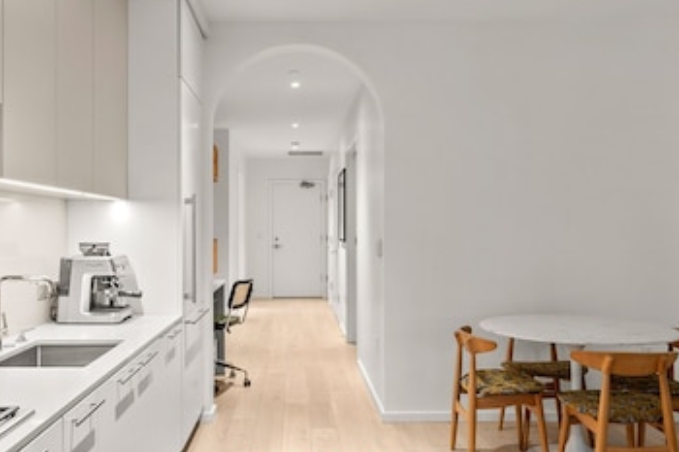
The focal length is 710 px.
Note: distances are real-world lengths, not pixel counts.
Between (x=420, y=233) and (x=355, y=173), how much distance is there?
2.91m

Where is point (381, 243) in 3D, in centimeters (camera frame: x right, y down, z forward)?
(29, 12, 503)

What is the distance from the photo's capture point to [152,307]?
388 centimetres

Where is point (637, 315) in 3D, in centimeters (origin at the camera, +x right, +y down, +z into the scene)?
(202, 60, 502)

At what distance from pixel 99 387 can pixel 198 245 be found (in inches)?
101

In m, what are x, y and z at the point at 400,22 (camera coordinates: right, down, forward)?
(0.42, -1.41, 4.89)

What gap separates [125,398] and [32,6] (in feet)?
4.68

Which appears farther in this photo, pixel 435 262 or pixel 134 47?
pixel 435 262

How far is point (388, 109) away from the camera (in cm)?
492

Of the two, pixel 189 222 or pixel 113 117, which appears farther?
pixel 189 222

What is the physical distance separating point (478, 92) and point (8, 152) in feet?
11.5

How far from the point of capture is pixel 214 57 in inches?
191

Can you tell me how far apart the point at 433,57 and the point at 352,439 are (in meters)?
2.61

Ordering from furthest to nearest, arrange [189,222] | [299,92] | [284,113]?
[284,113] → [299,92] → [189,222]

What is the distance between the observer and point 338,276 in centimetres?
1025

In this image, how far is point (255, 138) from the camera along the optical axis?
1048 centimetres

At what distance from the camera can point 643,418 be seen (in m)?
3.51

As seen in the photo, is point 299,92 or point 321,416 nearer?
point 321,416

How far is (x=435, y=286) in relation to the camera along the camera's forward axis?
494 centimetres

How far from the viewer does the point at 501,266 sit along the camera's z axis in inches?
196

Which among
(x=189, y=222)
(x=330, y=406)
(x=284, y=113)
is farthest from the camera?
(x=284, y=113)

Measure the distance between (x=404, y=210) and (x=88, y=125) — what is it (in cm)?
243

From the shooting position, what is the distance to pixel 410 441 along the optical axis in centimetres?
449
